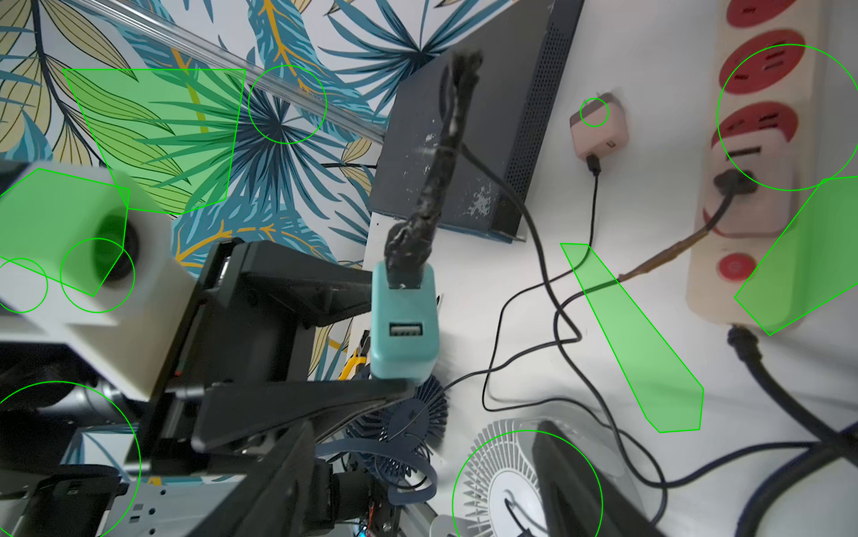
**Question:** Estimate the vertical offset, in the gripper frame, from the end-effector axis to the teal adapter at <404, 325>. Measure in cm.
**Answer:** Up 1.8 cm

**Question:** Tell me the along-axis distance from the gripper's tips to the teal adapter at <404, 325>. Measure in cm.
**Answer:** 3.0 cm

